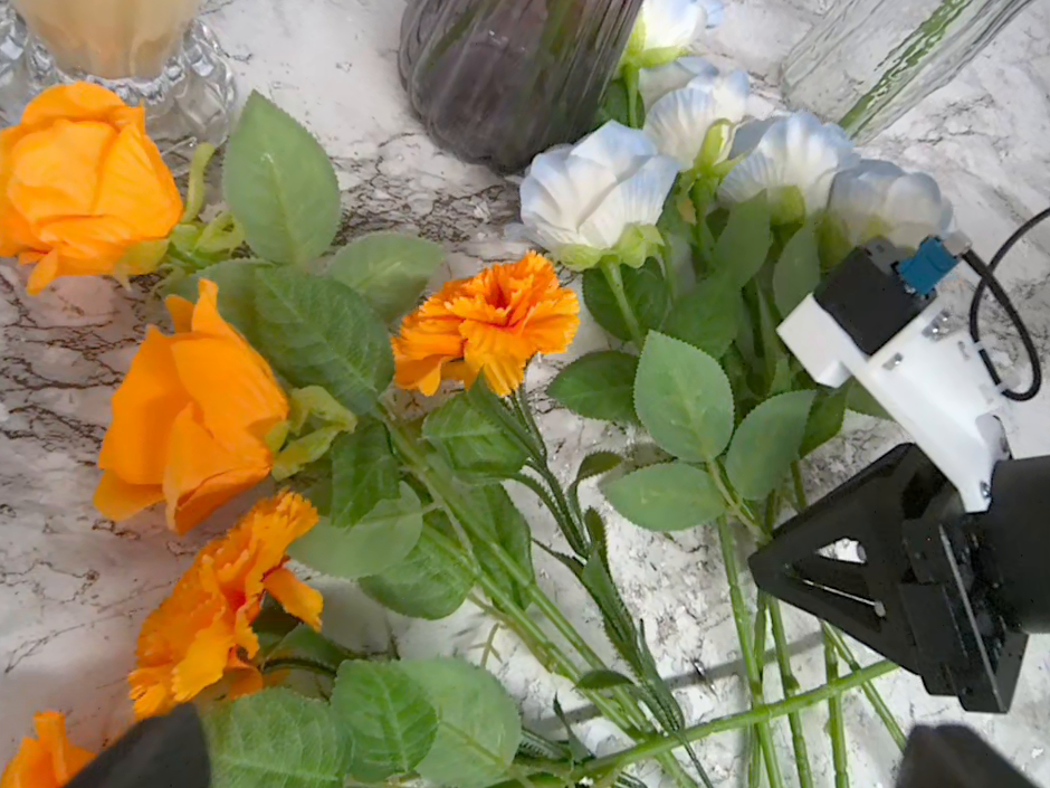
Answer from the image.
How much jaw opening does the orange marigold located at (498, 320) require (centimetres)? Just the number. 4.0
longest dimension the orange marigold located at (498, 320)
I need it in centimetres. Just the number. 5.9
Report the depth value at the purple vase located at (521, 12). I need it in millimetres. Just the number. 305
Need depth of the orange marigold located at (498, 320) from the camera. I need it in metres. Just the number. 0.249
